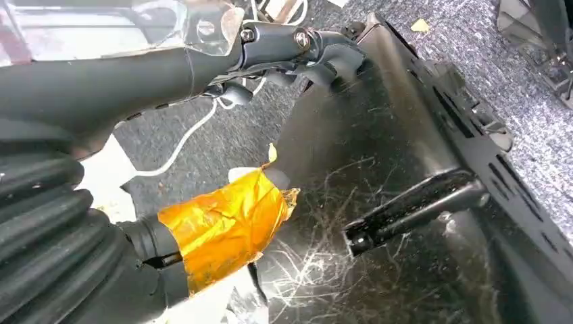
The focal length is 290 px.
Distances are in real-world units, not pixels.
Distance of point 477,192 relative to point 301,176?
62 mm
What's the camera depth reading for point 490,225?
66 mm
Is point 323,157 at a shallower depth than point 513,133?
yep
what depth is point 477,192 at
71 mm
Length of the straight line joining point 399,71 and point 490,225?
61 mm
